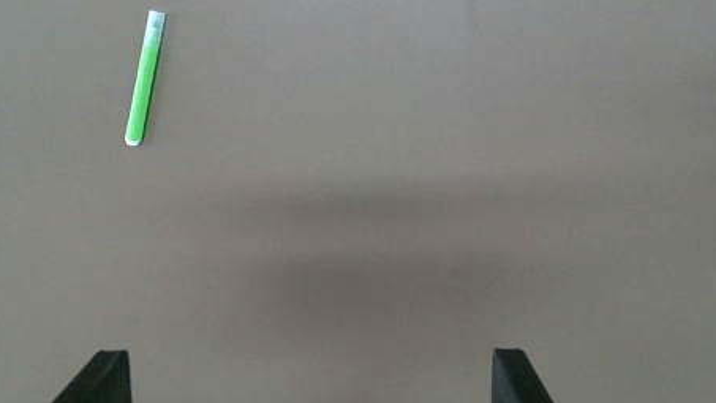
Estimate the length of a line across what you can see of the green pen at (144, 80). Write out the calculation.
Physical size ≈ 13.2 cm
Edge pixels: (132, 146), (158, 11)
Size in pixels = √((158 − 132)² + (146 − 11)²) = 137 px
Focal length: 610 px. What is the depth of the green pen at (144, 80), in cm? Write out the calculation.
Depth = focal length × physical size ÷ size in pixels = 610 × 13.2 ÷ 137 = 58.8 cm
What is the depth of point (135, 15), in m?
0.575
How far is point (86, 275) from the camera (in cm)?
61.6
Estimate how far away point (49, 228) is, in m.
0.612
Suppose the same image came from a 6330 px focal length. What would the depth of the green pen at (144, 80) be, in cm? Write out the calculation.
Depth = focal length × physical size ÷ size in pixels = 6330 × 13.2 ÷ 137 = 609.9 cm
